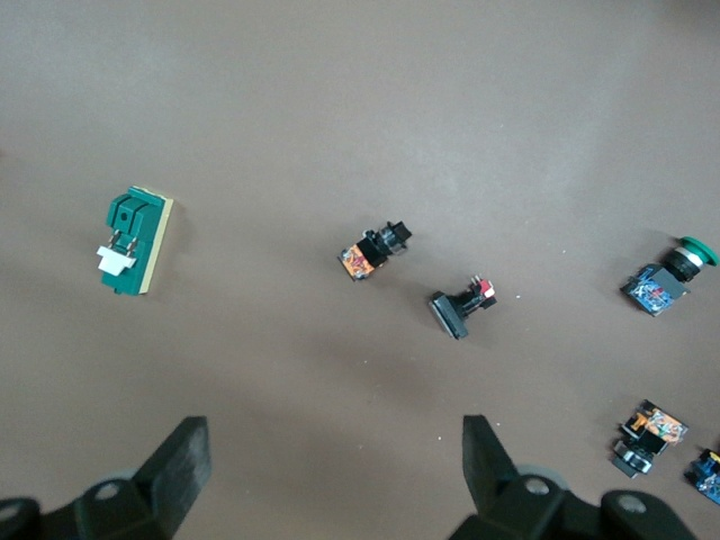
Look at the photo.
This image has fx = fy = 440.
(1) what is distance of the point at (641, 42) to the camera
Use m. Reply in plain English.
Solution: The depth of the point at (641, 42) is 0.416 metres.
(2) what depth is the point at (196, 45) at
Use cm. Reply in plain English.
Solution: The point at (196, 45) sits 48.2 centimetres from the camera.
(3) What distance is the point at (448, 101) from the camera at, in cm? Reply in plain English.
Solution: Along the camera's viewing axis, the point at (448, 101) is 44.9 centimetres out.
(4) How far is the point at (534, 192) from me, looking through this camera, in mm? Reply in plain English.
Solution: The estimated depth of the point at (534, 192) from the camera is 447 millimetres.
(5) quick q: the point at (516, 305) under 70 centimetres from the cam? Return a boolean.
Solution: True
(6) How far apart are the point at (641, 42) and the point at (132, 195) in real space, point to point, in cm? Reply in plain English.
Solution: Going straight from the point at (641, 42) to the point at (132, 195) covers 55.1 centimetres.
